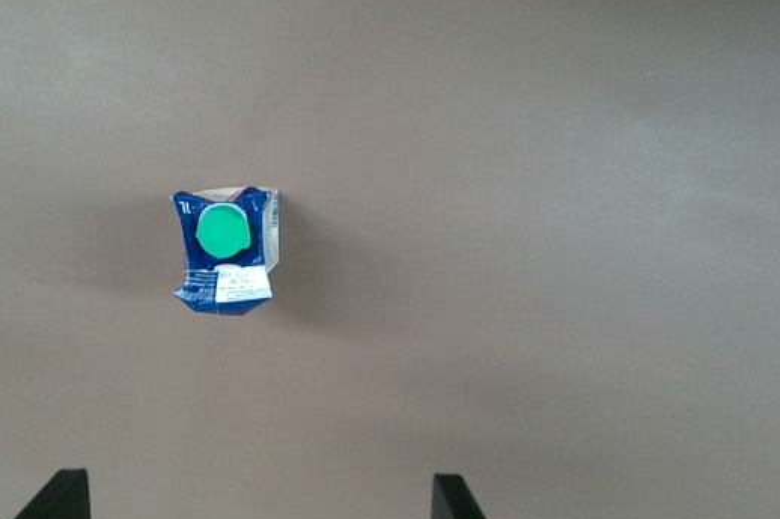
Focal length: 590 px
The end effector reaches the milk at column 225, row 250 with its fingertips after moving 0.037 meters to the left, 0.052 meters up and 0.206 meters forward.
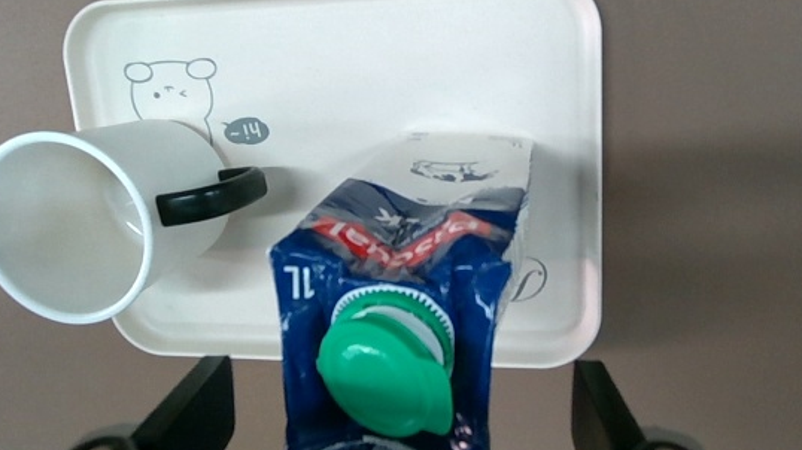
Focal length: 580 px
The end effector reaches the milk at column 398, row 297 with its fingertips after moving 0.001 meters to the left, 0.030 meters up and 0.021 meters back.
